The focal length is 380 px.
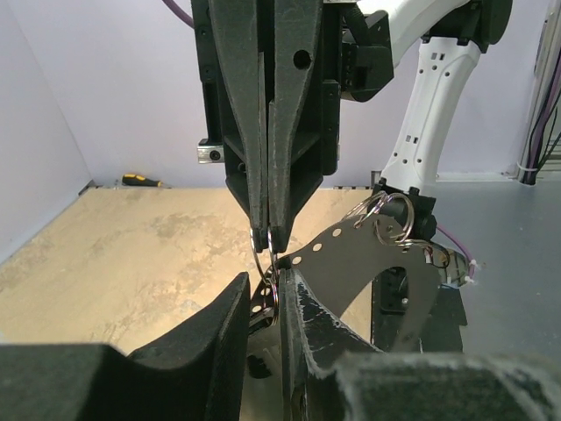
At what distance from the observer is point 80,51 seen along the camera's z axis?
0.821m

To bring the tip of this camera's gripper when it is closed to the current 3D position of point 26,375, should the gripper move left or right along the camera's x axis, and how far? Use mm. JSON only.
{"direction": "left", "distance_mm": 18}

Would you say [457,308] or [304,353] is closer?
[304,353]

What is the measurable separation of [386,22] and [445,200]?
49.4cm

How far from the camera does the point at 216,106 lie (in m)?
0.200

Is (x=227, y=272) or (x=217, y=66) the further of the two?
(x=227, y=272)

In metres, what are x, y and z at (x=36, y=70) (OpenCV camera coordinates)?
(-0.548, -0.314, 0.852)

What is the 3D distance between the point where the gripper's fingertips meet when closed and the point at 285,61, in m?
0.088

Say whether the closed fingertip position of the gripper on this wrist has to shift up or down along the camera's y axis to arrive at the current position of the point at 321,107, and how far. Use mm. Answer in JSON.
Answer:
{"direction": "up", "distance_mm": 77}

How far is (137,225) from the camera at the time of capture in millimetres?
798

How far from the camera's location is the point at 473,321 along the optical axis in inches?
19.31

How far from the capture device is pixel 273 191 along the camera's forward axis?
5.62 inches

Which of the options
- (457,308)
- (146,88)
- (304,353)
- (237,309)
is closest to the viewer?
(304,353)

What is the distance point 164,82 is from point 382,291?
624mm

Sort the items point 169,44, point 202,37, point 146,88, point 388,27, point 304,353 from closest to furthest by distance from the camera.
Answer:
point 304,353
point 202,37
point 388,27
point 169,44
point 146,88

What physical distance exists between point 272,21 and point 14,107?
85.8 centimetres

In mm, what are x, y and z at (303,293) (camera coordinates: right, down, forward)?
(8, 27, 121)

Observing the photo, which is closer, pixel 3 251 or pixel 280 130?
pixel 280 130

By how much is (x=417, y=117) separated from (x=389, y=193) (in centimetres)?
10.3

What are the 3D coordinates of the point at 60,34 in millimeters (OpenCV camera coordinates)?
(-467, -374, 808)

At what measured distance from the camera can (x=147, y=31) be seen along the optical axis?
0.761 meters

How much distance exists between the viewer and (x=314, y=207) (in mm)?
775

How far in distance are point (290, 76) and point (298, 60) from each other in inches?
0.43

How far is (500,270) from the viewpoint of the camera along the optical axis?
1.832 feet

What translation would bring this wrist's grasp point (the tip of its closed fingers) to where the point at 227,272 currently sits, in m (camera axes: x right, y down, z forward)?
(-0.085, 0.079, 0.492)

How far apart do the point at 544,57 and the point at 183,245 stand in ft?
2.348

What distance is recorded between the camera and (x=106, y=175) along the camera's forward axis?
1014mm
